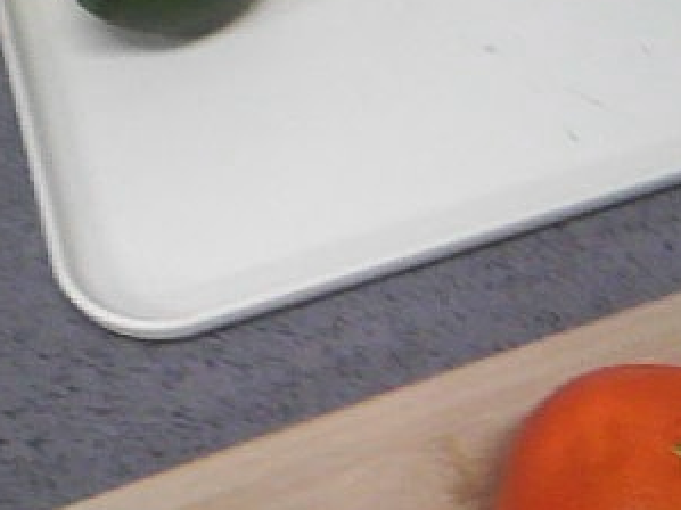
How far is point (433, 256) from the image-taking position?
33.3 cm

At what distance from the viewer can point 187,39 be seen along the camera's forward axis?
39.6 centimetres

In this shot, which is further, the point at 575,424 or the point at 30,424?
the point at 30,424

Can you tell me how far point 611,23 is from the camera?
398mm

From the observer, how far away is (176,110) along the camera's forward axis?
377 millimetres

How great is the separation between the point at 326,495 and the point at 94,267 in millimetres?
104

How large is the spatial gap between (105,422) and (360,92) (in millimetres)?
142

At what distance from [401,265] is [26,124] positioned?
0.130 meters

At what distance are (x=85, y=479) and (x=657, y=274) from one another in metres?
0.176

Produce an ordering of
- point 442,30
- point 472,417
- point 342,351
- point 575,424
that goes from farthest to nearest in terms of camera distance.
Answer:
1. point 442,30
2. point 342,351
3. point 472,417
4. point 575,424

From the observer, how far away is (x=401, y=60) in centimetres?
38.9

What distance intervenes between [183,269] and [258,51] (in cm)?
9.6

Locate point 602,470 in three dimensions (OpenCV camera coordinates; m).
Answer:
(0.054, 0.044, 0.233)

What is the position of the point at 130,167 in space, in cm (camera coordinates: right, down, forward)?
(-6.8, -2.9, 36.3)

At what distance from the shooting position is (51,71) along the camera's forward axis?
0.387 metres

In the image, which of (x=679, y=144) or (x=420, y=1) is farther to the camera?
(x=420, y=1)

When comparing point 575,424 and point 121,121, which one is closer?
point 575,424

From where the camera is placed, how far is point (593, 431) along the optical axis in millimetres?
240

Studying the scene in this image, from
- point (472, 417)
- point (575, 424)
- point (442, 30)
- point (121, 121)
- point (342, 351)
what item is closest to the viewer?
point (575, 424)

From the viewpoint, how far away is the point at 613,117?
37.1 cm

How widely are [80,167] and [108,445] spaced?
9.9 centimetres

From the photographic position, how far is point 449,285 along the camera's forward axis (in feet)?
1.108

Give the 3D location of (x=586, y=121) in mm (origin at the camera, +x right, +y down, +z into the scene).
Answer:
(82, -44, 370)
